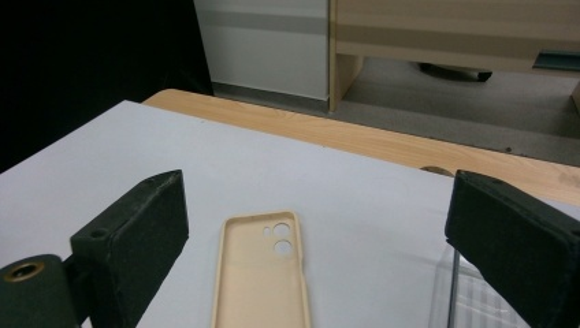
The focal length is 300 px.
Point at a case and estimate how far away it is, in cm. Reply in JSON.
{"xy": [263, 278], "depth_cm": 27.2}
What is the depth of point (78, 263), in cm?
6.0
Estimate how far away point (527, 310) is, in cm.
6.9
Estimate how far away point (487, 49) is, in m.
1.144
